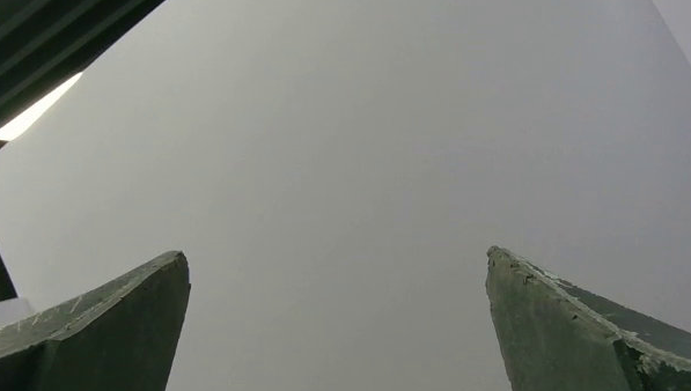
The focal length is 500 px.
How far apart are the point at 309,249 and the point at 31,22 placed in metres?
1.35

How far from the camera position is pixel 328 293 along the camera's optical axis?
0.77 m

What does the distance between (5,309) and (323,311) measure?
612mm

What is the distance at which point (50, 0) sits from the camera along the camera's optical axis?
4.780 ft

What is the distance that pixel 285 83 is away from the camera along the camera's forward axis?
2.548 ft

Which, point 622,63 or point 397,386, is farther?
point 397,386

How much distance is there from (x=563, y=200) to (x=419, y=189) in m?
0.19

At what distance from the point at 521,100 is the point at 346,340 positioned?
0.43 m

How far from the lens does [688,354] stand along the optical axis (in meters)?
0.07

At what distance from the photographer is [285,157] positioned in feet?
2.57

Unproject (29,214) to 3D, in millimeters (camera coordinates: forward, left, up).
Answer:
(937, 599, -36)

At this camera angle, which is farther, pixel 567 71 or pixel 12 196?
pixel 12 196

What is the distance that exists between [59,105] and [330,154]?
21.04 inches

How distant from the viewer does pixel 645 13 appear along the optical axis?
63.2 cm

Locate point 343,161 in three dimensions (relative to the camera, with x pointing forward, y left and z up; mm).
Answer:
(755, 4, 51)

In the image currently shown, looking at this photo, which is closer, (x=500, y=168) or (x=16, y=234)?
(x=500, y=168)

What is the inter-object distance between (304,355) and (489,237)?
338 mm

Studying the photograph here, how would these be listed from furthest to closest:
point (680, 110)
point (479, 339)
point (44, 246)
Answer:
point (44, 246) → point (479, 339) → point (680, 110)

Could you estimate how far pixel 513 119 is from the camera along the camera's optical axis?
68.4 centimetres

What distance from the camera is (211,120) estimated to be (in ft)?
2.68

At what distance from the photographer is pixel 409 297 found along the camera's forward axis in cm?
73.6

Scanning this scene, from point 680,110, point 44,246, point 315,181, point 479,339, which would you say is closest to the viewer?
point 680,110

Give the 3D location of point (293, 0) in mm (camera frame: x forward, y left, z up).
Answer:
(767, 80, 298)
